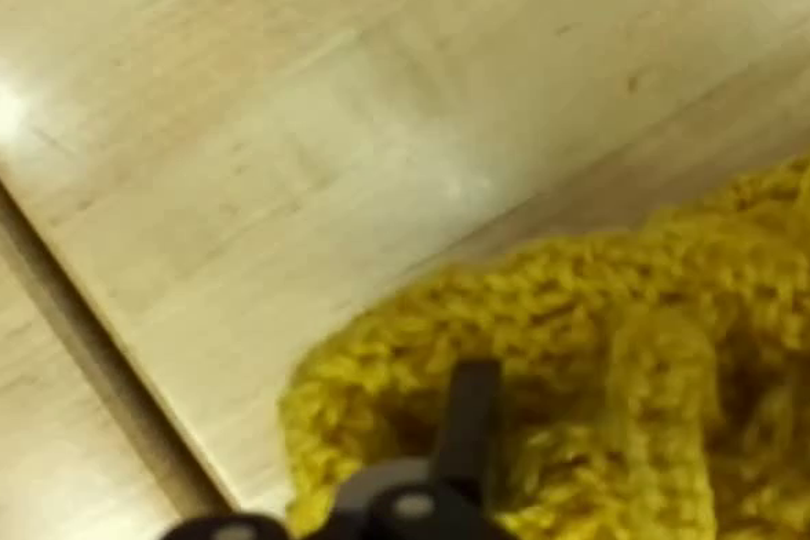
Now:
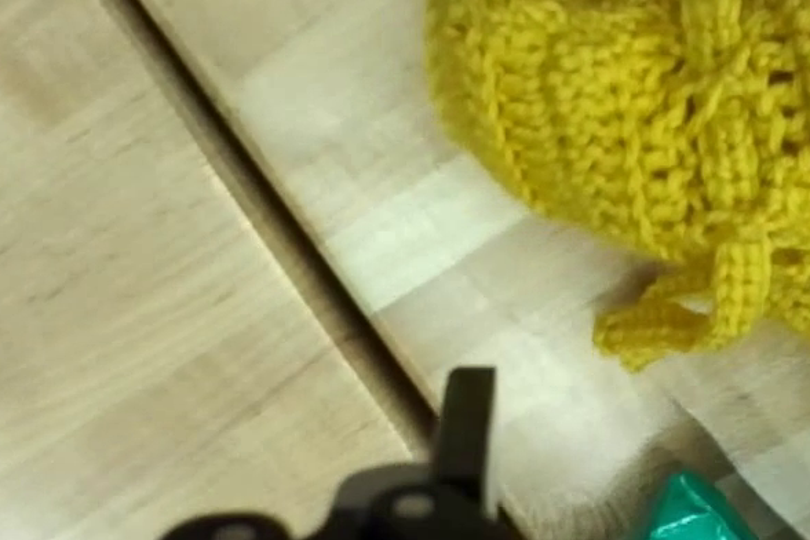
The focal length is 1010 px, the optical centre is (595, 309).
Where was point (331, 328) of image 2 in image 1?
out of view
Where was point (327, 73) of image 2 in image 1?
[240, 310]
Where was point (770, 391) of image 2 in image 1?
out of view
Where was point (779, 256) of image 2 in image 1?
out of view
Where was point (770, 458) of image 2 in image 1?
out of view
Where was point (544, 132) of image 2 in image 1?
hidden
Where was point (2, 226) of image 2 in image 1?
out of view
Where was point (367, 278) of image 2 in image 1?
out of view
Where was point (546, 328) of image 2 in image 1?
out of view
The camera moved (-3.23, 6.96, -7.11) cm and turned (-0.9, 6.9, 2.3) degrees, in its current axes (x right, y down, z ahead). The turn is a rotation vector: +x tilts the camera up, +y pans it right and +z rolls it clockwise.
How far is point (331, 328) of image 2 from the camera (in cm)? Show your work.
Same point in image 1: out of view, so can't triangulate
Estimated depth ≈ 31.5 cm
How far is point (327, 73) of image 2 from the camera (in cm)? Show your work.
Same point in image 1: (240, 310)
Lens distortion: small
With the camera's turn undone = (240, 310) rotated by (0.9, -6.9, -2.3) degrees = (97, 311)
Disparity in y = 311 − 73 = 238 px
Pixels from centre = 311 − 309 = 2 px
Depth = (focal length × move down − pixels from centre × move ahead) ÷ disparity = (1010 × 6.96 − 2 × (-7.11)) ÷ 238 = (7029.6 − (-14.22)) ÷ 238 = 7043.82 ÷ 238 = 29.6 cm
